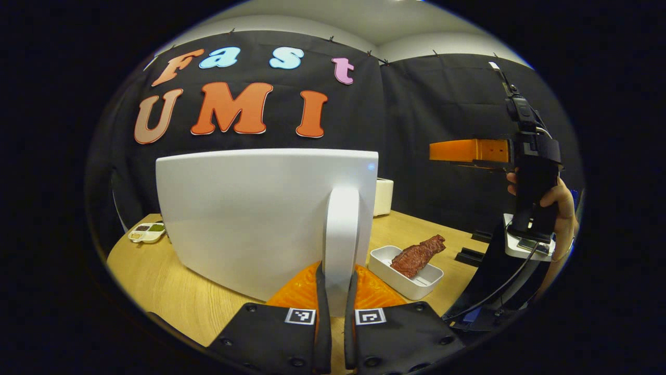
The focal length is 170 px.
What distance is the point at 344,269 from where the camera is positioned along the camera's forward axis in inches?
4.13

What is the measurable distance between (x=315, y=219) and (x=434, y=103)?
4.092 ft

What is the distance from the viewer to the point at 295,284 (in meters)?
0.097

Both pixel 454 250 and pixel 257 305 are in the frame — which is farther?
pixel 454 250

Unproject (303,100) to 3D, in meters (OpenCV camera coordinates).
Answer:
(-0.159, -0.555, 0.777)

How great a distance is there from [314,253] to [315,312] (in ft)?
0.257

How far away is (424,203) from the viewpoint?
3.151 ft

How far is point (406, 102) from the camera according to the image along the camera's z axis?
100.4 centimetres

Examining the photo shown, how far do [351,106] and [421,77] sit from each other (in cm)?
68.6

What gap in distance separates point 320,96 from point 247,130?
0.476 meters

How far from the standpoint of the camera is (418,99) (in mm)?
937

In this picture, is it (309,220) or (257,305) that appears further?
(309,220)

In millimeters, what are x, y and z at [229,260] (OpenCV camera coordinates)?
(-119, 92, 151)

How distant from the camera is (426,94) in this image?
88.1cm

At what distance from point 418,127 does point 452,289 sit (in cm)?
110.9

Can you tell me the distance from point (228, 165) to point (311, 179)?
0.246 ft

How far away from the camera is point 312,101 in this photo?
0.807m

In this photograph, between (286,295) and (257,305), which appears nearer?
(257,305)

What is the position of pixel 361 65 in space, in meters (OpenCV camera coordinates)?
(0.223, -1.092, 0.921)

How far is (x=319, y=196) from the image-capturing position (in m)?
0.134

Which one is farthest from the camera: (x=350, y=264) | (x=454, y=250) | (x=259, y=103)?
(x=259, y=103)

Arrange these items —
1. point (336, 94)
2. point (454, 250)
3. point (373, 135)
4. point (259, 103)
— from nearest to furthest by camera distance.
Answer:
point (454, 250), point (259, 103), point (336, 94), point (373, 135)

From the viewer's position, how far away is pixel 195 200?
0.130m
